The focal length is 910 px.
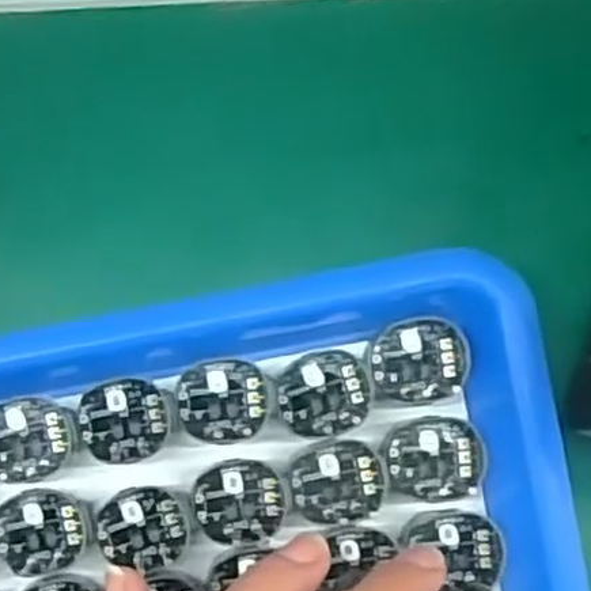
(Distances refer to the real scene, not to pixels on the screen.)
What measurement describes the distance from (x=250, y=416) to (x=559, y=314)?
0.099 m

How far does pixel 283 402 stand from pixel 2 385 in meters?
0.084

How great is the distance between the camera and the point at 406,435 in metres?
0.273

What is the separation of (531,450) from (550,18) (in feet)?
0.451

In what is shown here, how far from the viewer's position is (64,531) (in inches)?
9.87

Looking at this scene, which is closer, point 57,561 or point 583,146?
point 57,561

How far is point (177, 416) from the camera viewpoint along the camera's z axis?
10.31 inches

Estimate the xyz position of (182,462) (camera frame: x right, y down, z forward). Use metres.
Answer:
(-0.032, 0.048, 0.260)

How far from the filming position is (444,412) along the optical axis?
27.6cm

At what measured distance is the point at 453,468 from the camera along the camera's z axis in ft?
0.901

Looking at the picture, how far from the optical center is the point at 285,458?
26.6 centimetres

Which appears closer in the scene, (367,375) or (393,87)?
(367,375)

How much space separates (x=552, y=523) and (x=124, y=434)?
4.80 inches

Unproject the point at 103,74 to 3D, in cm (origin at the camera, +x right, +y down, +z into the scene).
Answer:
(-6.1, -6.9, 29.9)

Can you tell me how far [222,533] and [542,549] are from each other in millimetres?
89

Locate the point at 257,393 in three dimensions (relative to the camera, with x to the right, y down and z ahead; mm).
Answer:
(-11, 29, 267)

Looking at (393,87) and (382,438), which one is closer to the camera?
(382,438)

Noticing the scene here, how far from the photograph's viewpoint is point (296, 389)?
0.269m

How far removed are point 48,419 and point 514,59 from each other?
18.2 cm

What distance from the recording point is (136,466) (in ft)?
0.844

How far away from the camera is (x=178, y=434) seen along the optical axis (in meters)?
0.261
